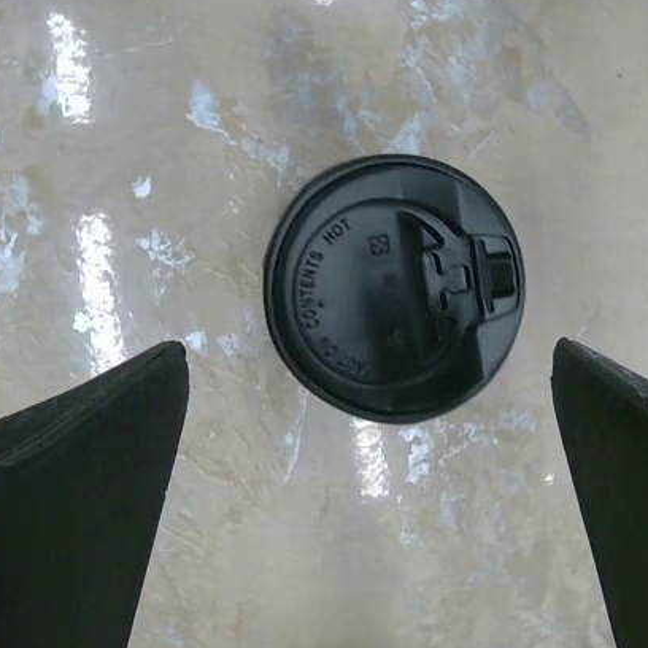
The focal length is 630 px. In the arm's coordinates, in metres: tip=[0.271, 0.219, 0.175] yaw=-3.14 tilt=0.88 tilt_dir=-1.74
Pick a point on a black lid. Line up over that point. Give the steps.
Black lid: pixel (396, 270)
Where the gripper would land: (340, 334)
Error right in the image ≈ 0.018 m
Error up in the image ≈ 0.019 m
Image right, in the arm's axes = (cos(yaw), sin(yaw)) = (cos(-3.14), sin(-3.14)) = (-1.000, -0.002)
Image up, in the arm's axes = (-sin(yaw), cos(yaw)) = (0.002, -1.000)
Move = error right × image right + error up × image up = 0.018 × (-1.000, -0.002) + 0.019 × (0.002, -1.000) = (-0.018, -0.019) m
Target = tip + move = (0.271, 0.219) + (-0.018, -0.019) = (0.253, 0.200) m
Distance to move = √((-0.018)² + (-0.019)²) = 0.026 m
Lined up already (within 0.02 m)? 0.026 ≥ 0.02, so no
